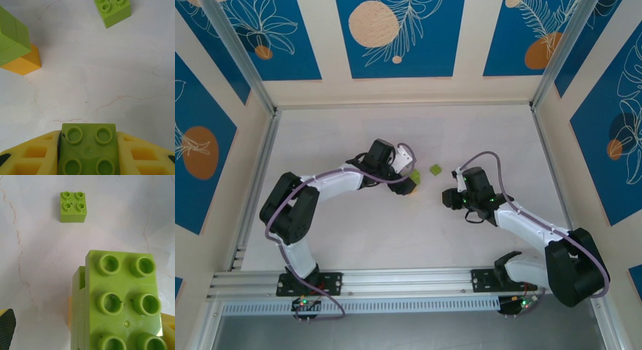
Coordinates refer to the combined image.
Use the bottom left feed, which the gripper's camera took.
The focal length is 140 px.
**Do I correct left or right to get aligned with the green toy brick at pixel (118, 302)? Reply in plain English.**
With the gripper as reference, the green toy brick at pixel (118, 302) sits to the right.

